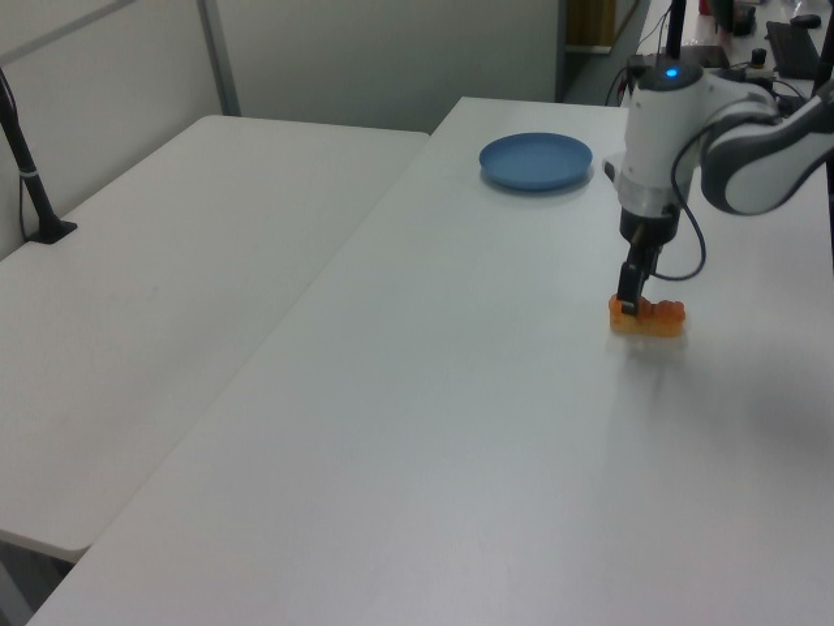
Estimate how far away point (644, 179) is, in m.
0.97
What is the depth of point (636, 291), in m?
1.06
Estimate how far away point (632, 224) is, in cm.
103.8
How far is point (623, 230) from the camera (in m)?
1.06
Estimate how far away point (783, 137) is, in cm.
83.6
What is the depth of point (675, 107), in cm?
90.1
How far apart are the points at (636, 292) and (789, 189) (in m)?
0.25
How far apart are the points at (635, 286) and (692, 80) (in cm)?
27.9
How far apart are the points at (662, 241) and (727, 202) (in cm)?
16.6
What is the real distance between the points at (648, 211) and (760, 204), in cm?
15.7
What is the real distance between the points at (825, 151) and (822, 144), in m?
0.01
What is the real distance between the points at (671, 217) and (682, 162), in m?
0.09
